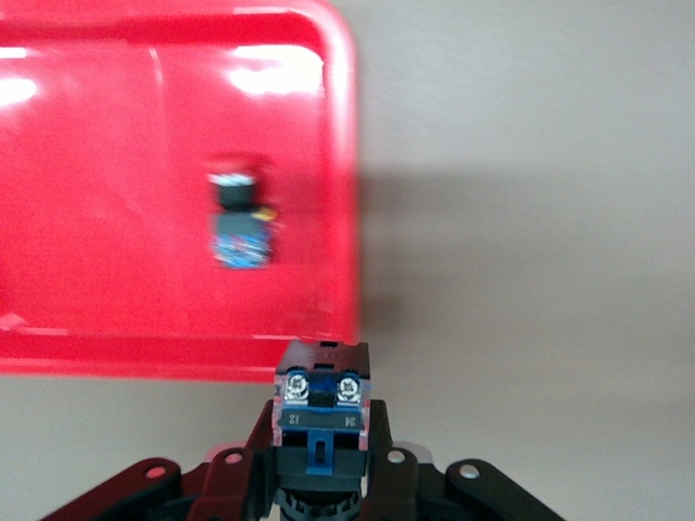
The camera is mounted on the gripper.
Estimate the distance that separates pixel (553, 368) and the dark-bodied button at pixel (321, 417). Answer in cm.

26.7 centimetres

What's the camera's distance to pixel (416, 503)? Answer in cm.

9.7 centimetres

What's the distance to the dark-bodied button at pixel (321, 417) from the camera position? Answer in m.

0.130 metres

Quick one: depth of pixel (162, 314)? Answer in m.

0.338 metres

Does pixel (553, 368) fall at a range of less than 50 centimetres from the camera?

yep

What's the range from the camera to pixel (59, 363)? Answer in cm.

32.8 centimetres

